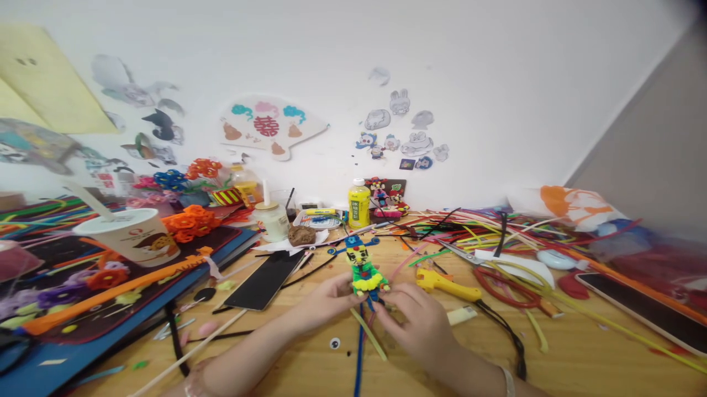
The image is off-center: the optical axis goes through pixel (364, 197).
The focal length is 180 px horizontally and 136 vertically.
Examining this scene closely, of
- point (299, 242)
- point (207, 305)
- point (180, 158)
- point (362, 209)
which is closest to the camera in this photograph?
point (207, 305)

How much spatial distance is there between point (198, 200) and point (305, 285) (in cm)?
56.3

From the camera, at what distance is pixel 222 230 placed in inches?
18.92

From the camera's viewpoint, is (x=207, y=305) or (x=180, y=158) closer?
(x=207, y=305)

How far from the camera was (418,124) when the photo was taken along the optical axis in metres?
0.481

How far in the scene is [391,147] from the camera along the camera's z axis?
52.6 centimetres

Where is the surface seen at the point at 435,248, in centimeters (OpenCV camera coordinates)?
(18.5, 17.4, 45.6)

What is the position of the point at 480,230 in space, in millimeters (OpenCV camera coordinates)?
(326, 121, 490)

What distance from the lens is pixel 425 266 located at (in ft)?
1.223

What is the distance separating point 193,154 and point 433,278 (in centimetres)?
81.2

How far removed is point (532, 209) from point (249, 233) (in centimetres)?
85.7

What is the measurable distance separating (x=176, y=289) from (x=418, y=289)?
0.431 m

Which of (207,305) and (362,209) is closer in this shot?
(207,305)

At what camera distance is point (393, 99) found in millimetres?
454

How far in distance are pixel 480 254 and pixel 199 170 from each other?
81.7 centimetres

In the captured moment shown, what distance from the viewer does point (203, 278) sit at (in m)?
0.354

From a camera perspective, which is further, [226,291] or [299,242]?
[299,242]

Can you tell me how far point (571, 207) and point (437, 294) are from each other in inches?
18.40

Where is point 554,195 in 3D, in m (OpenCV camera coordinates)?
(0.552, -0.007, 0.511)

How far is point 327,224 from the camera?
1.841ft

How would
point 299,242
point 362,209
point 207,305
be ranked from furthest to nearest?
1. point 362,209
2. point 299,242
3. point 207,305

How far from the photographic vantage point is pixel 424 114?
1.541 ft

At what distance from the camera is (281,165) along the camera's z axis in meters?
0.571
